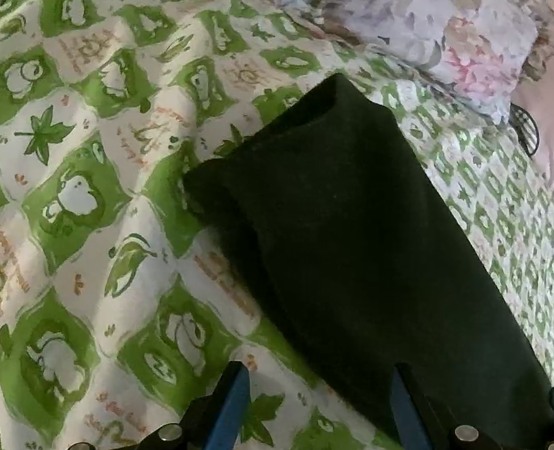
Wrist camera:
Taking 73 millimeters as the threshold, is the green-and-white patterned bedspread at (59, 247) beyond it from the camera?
Yes.
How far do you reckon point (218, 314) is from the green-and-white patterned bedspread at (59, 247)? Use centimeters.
It comes to 6.8 centimeters.
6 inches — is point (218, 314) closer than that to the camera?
Yes.
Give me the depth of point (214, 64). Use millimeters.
I'd estimate 177 millimeters.
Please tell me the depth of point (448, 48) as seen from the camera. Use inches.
Roughly 12.2 inches.
